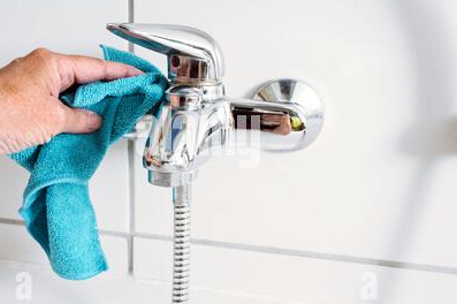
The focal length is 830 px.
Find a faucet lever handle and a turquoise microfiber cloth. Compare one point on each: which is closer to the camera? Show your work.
Faucet lever handle: at (179, 50), depth ≈ 82.1 cm
Turquoise microfiber cloth: at (78, 164), depth ≈ 90.8 cm
Compare the depths: 82.1 < 90.8
Answer: faucet lever handle
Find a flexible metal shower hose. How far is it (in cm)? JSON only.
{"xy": [181, 247], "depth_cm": 89.9}
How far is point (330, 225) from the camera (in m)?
0.984
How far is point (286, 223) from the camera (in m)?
0.998
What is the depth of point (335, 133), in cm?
95.4
